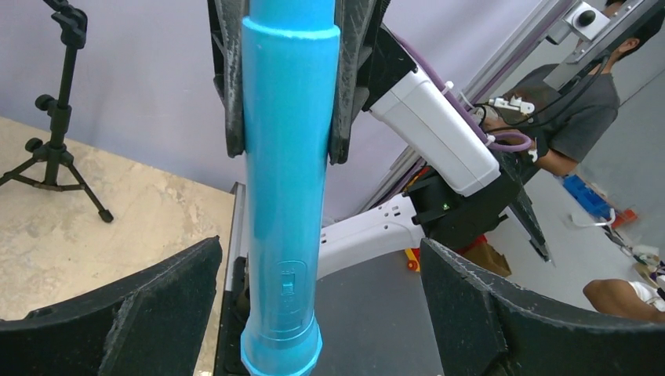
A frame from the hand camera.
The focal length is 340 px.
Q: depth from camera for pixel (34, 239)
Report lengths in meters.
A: 0.453 m.
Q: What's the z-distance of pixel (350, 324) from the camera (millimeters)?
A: 651 mm.
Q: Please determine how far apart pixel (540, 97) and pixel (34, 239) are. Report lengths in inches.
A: 68.3 in.
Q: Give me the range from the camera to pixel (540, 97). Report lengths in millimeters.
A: 1481 mm.
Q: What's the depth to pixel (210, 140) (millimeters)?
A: 666 mm.
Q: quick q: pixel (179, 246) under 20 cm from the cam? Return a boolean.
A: False
